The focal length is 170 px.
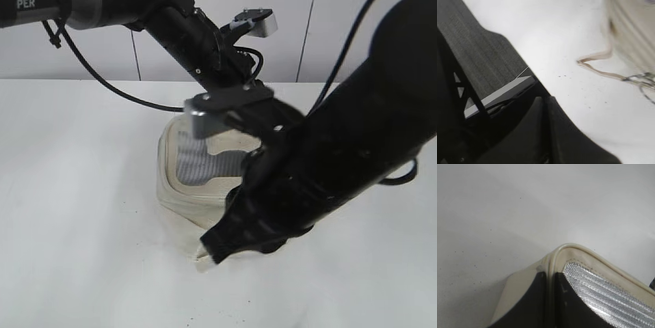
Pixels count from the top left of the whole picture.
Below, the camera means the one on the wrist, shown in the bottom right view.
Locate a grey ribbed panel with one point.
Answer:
(607, 297)

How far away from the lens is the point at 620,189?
375 millimetres

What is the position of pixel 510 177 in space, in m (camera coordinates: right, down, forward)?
(-0.060, -0.106, 0.285)

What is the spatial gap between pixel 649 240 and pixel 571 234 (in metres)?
0.188

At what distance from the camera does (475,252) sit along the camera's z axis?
0.761ft

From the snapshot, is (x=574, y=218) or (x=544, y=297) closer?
(x=544, y=297)

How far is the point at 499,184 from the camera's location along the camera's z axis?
0.275m

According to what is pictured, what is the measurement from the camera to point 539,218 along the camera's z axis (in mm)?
283

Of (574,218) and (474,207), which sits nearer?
(474,207)

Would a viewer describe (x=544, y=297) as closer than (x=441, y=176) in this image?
Yes

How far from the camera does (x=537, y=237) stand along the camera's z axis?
0.271 meters

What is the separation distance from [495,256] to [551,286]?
0.498 feet

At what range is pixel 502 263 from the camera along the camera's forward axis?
241mm

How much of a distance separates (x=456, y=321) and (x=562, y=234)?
19.4cm

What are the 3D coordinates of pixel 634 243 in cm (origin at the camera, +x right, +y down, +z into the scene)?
(18.0, 0.5, 34.4)

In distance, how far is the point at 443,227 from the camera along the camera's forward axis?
0.745 ft

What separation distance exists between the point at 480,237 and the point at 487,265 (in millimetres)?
42

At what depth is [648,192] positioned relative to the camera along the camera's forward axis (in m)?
0.407
